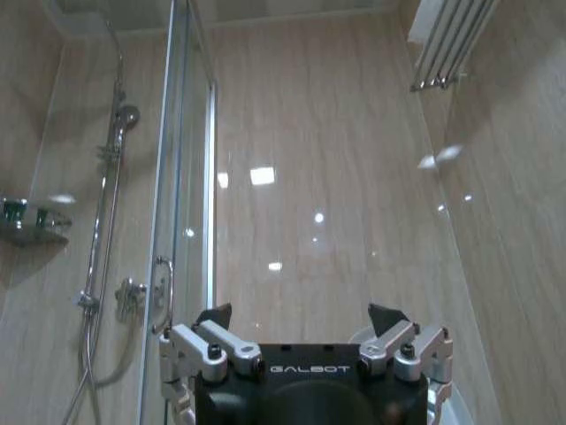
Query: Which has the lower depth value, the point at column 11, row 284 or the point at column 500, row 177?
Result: The point at column 500, row 177, by the look of it.
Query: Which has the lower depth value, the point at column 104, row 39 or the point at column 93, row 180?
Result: The point at column 93, row 180, by the look of it.
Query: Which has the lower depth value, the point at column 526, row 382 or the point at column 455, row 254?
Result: The point at column 526, row 382, by the look of it.
